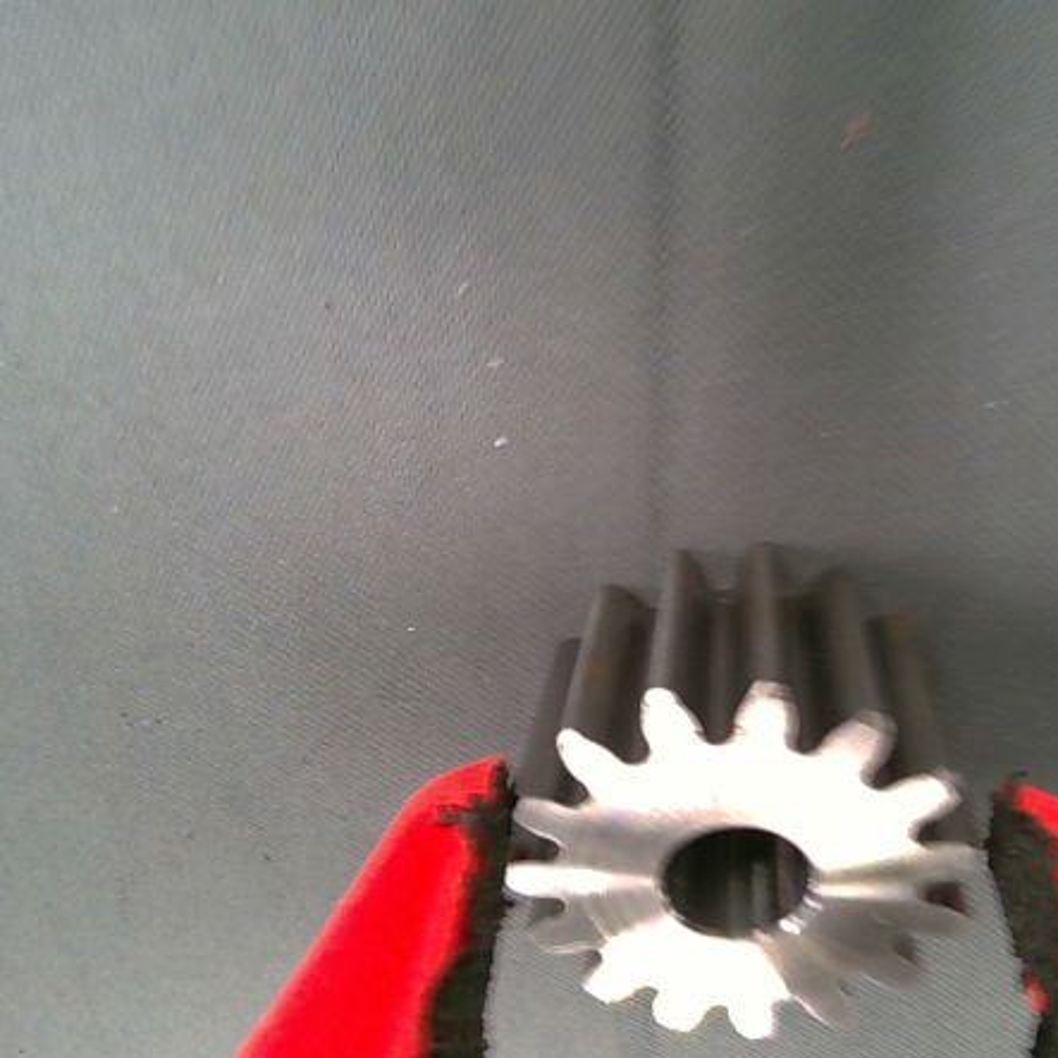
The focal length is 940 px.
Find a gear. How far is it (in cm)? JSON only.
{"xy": [693, 789], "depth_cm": 8.5}
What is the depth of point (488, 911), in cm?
7.6
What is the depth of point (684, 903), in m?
0.094
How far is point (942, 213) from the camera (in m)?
0.090
